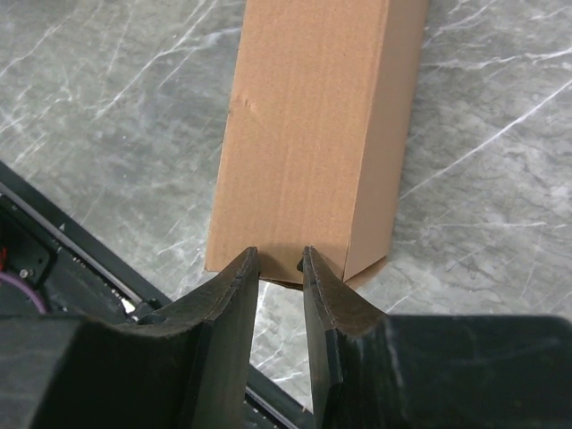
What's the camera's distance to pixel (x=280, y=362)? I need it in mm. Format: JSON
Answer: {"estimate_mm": 348}
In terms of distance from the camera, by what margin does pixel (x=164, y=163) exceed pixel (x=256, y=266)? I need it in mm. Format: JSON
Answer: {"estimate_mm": 244}
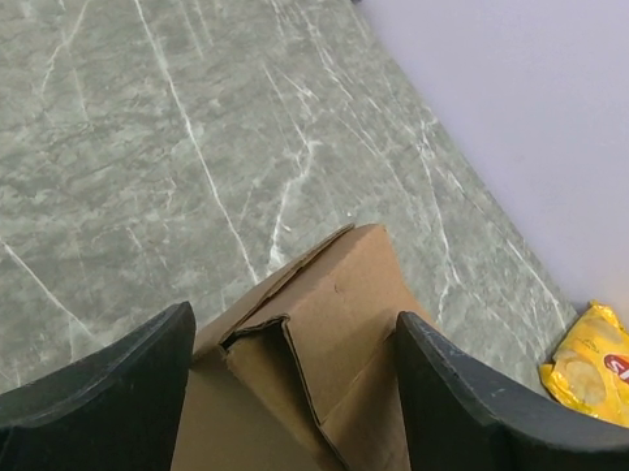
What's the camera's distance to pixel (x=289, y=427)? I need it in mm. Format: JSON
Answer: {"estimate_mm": 126}
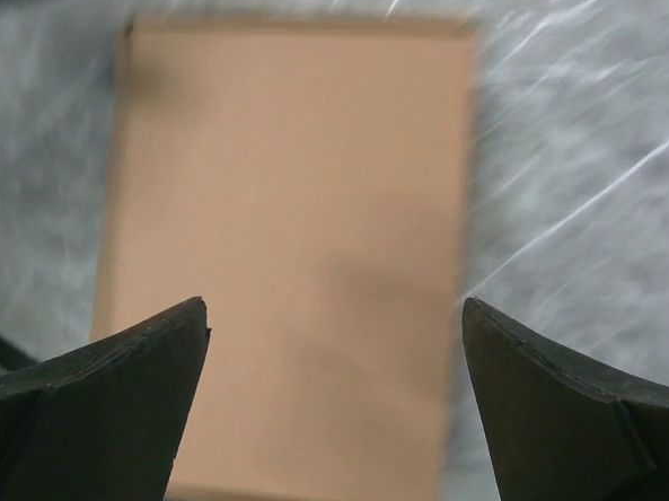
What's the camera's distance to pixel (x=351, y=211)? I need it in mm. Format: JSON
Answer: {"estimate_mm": 225}
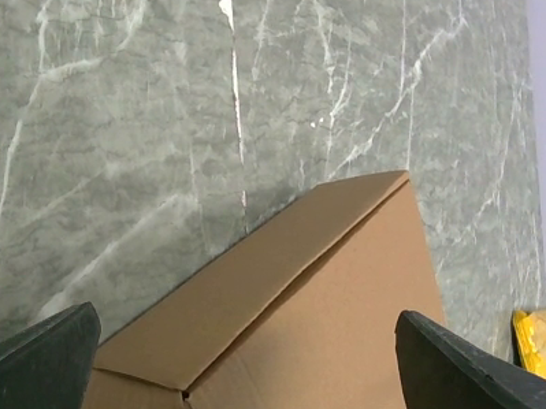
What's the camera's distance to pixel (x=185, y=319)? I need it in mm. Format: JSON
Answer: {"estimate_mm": 211}
